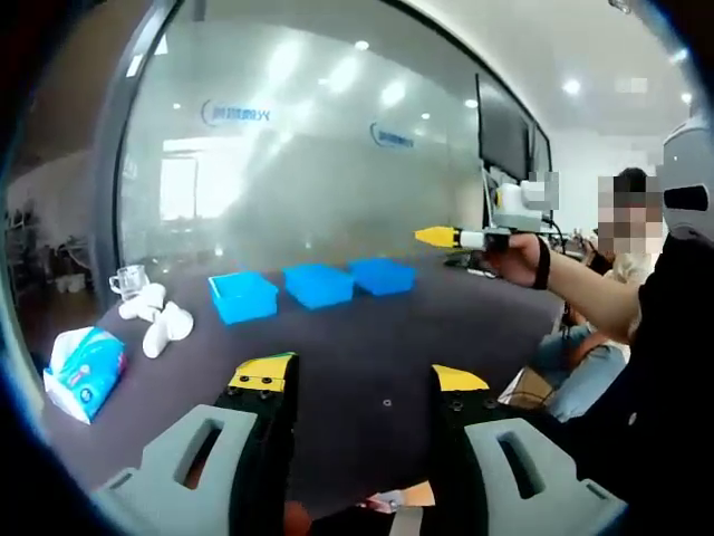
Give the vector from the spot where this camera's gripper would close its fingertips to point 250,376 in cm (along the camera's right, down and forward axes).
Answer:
(-4.6, -0.1, -4.1)

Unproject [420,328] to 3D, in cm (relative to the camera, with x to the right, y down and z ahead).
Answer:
(9.8, 12.1, 39.5)

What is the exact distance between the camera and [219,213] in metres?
0.627

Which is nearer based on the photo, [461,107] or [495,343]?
[495,343]

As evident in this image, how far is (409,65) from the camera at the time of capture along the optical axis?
881 mm

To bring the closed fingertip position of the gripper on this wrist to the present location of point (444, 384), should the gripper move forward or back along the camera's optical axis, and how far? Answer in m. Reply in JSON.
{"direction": "back", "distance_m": 0.042}

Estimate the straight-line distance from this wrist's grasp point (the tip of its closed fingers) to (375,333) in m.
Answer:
0.266

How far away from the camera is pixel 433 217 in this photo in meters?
1.123

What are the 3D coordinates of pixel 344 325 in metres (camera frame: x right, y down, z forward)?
(-0.035, 0.116, 0.409)

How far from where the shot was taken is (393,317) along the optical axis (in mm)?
444

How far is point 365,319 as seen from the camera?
43.4 cm

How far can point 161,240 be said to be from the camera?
53.2cm

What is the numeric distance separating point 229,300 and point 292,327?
124 millimetres

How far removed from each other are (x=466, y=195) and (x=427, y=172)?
0.359 meters

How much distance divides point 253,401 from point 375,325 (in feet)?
1.161

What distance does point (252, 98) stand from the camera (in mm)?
590

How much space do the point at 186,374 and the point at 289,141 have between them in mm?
728

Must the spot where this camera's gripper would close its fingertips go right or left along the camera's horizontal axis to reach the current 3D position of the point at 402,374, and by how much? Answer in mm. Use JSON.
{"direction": "right", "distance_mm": 50}

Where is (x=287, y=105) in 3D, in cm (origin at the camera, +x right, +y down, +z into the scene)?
(-26.4, -53.0, 65.7)

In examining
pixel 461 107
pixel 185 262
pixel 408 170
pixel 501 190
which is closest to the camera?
pixel 501 190

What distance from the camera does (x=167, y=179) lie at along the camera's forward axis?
0.509 meters

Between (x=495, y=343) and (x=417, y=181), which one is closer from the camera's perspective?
(x=495, y=343)

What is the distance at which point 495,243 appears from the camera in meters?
0.281

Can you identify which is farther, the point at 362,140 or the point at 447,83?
the point at 447,83

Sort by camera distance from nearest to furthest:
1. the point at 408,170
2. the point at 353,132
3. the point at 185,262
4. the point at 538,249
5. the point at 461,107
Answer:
the point at 538,249, the point at 185,262, the point at 353,132, the point at 408,170, the point at 461,107

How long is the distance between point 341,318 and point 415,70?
47.83 inches

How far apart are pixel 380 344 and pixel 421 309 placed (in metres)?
0.164
